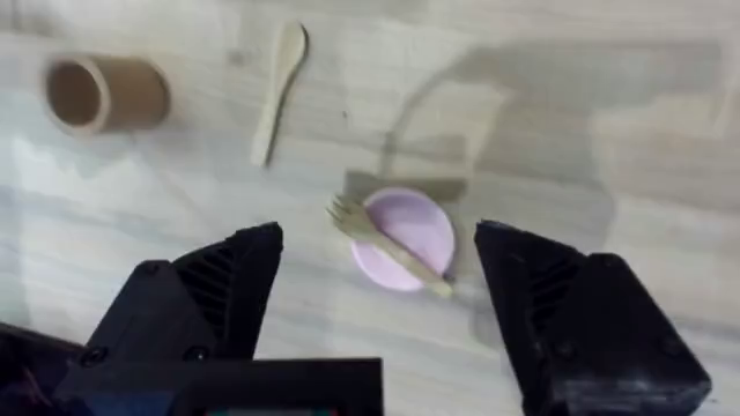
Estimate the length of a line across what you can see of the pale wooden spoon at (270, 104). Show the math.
Actual size ≈ 10.9 cm
Opposite edges: (251, 158), (300, 23)
Apparent size = √((300 - 251)² + (158 - 23)²) = 144 px
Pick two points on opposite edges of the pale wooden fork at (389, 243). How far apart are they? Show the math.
Actual size ≈ 10.3 cm
Opposite edges: (332, 205), (443, 279)
Apparent size = √((443 - 332)² + (279 - 205)²) = 133 px
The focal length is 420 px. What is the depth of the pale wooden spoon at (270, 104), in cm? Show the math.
Distance = focal length × actual size / apparent size = 420 × 10.9 / 144 = 31.8 cm
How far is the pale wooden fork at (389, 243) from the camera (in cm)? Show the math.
Distance = focal length × actual size / apparent size = 420 × 10.3 / 133 = 32.5 cm
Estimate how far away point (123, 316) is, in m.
0.125
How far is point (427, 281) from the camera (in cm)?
32.3
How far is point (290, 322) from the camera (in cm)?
37.2
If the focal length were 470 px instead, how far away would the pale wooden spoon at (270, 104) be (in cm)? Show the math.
Distance = focal length × actual size / apparent size = 470 × 10.9 / 144 = 35.6 cm
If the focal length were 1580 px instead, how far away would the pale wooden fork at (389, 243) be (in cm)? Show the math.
Distance = focal length × actual size / apparent size = 1580 × 10.3 / 133 = 122.4 cm
